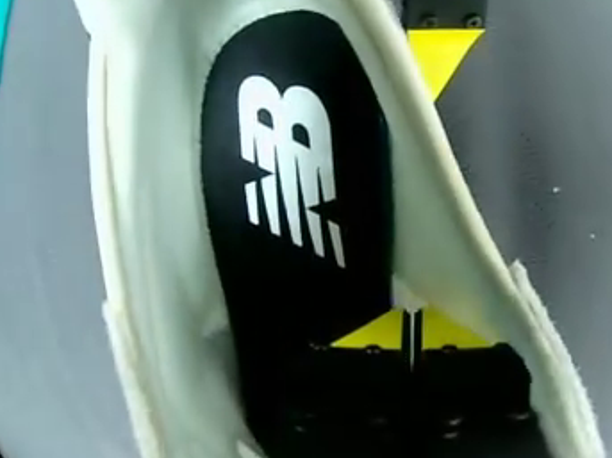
What depth does the camera see the surface at (259, 18) at, in inches? Format: JSON

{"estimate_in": 4.3}

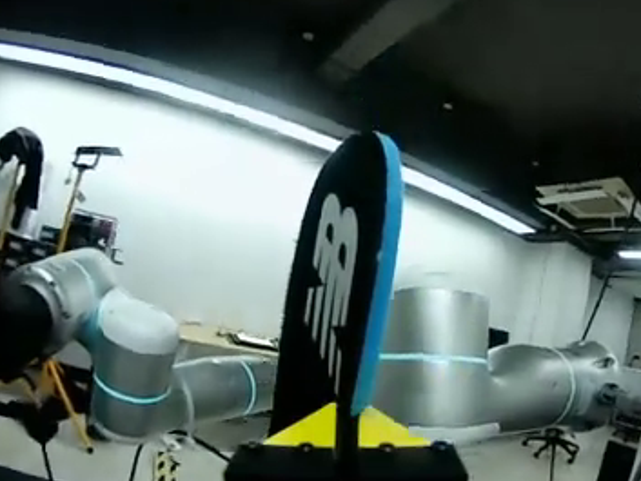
What depth does the camera see the surface at (44, 255) at, in inches? Format: JSON

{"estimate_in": 89.2}

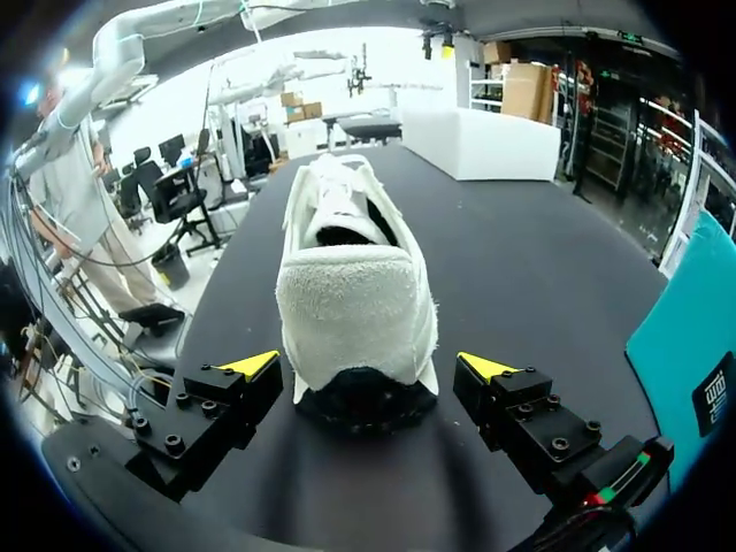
What depth does the camera see the surface at (270, 137) at, in inches? Format: JSON

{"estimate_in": 138.4}

